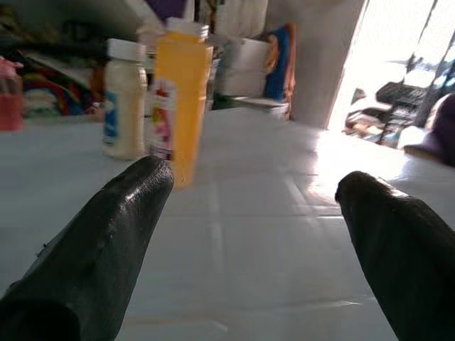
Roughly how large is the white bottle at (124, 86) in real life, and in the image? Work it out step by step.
Physical size ~ 14.2 cm
Edges: (123, 158), (126, 41)
Size in the image = sqrt((126 - 123)**2 + (158 - 41)**2) = 117 px
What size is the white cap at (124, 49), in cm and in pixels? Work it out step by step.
Physical size ~ 4.2 cm
Edges: (108, 47), (144, 53)
Size in the image = sqrt((144 - 108)**2 + (53 - 47)**2) = 36 px
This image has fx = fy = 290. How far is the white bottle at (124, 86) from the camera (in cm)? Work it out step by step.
Distance = focal length * physical size / size in the image = 290 * 14.2 / 117 = 35.2 cm
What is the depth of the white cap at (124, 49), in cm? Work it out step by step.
Distance = focal length * physical size / size in the image = 290 * 4.2 / 36 = 33.8 cm
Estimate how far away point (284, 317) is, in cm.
19.7
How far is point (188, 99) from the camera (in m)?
0.292
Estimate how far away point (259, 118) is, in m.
0.774
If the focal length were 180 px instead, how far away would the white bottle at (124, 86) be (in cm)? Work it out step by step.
Distance = focal length * physical size / size in the image = 180 * 14.2 / 117 = 21.8 cm
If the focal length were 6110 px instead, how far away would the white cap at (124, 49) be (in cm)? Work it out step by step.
Distance = focal length * physical size / size in the image = 6110 * 4.2 / 36 = 712.8 cm
